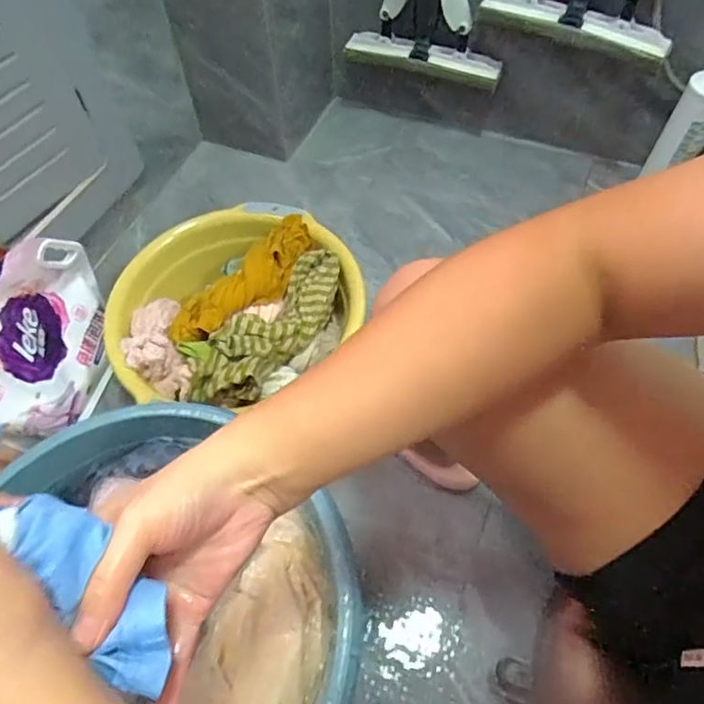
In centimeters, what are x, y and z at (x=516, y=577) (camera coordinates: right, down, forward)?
(21.4, 29.3, 74.4)

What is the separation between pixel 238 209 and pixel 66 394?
38.7 cm

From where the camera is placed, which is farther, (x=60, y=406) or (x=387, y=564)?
(x=60, y=406)

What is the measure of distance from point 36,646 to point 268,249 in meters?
0.64

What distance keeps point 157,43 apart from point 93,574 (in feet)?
3.29

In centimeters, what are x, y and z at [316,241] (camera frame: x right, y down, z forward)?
(-5.6, -17.3, 86.2)

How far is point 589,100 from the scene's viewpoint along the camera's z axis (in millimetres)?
1063

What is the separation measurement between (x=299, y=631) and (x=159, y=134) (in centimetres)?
91.5

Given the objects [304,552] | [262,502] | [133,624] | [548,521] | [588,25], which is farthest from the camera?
[588,25]

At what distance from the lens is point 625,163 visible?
3.836 feet

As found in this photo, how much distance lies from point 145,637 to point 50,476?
0.50 metres

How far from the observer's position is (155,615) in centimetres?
26.1

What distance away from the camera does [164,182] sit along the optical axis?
1094mm

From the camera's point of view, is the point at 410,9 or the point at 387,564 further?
the point at 410,9

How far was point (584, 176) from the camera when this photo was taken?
116.2 centimetres

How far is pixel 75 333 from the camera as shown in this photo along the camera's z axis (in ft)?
2.81

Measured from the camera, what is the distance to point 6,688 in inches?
8.24

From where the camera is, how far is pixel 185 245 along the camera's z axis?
33.87 inches

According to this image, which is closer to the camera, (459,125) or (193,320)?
(193,320)

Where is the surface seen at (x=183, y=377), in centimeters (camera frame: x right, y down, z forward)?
(-22.4, 3.3, 73.8)

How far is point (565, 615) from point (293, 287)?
20.85 inches

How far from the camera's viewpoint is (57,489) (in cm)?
68.5

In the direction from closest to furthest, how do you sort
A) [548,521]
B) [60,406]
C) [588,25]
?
1. [548,521]
2. [60,406]
3. [588,25]
